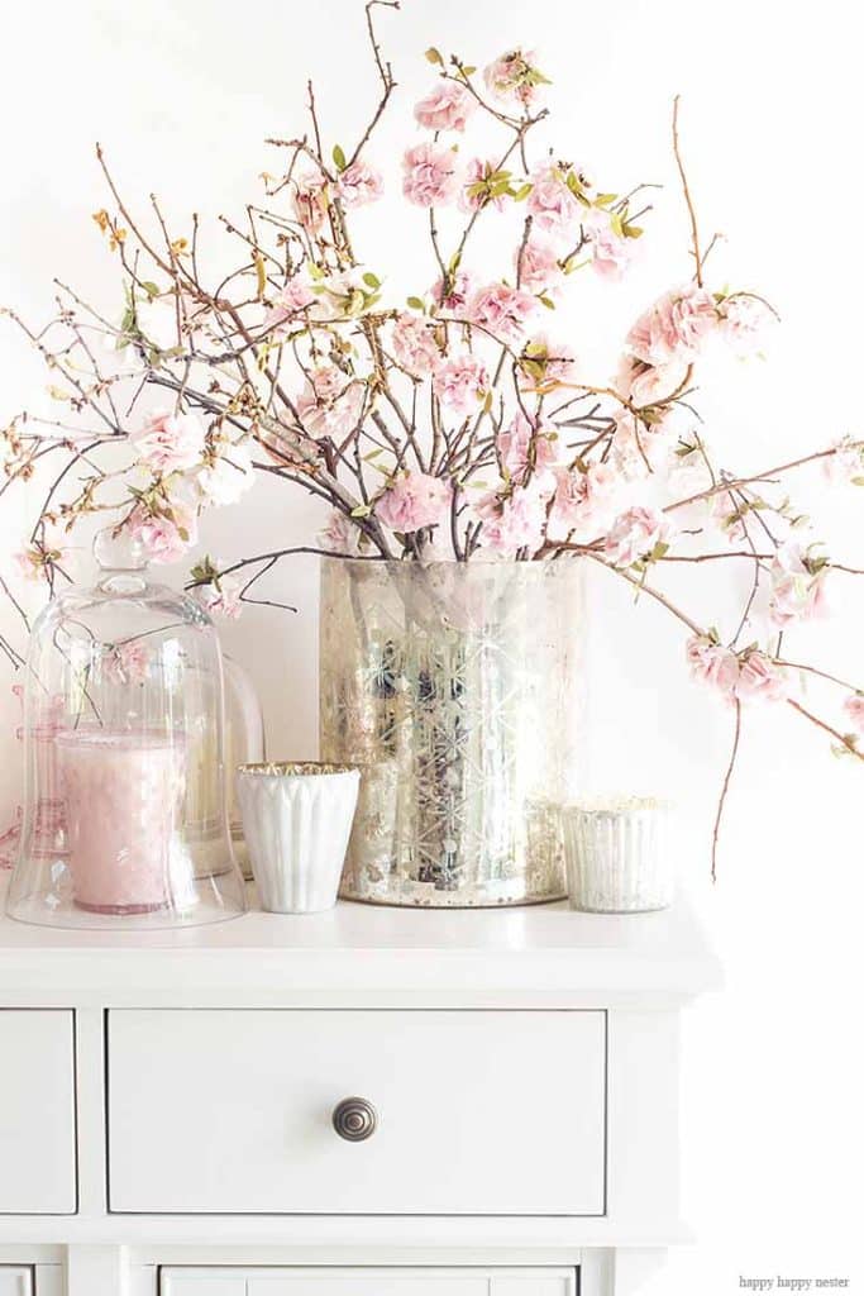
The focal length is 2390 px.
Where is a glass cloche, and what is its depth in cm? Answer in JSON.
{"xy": [123, 760], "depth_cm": 145.3}
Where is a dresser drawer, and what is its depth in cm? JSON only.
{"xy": [419, 1095], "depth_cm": 140.3}
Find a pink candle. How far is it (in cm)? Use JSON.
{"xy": [120, 816], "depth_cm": 145.5}
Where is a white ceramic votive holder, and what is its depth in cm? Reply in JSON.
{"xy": [297, 830], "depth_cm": 146.1}
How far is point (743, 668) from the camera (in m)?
1.471
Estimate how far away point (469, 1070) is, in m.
1.403
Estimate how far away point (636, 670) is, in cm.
169.3
